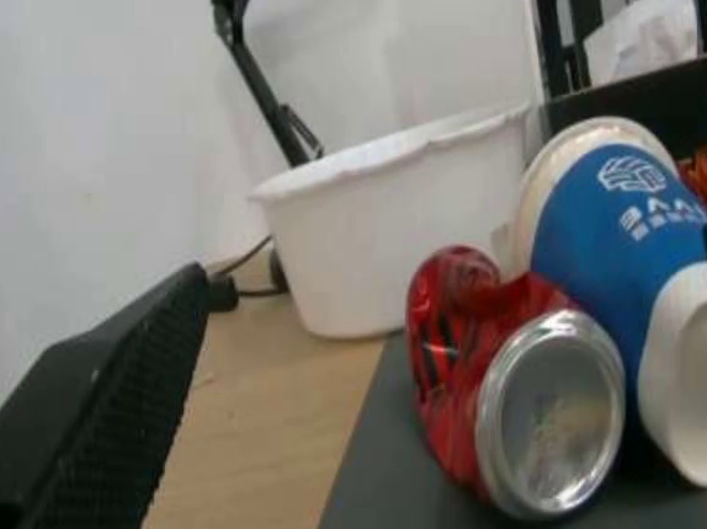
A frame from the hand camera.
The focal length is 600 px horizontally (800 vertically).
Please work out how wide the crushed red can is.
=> Best guess: 79 millimetres.
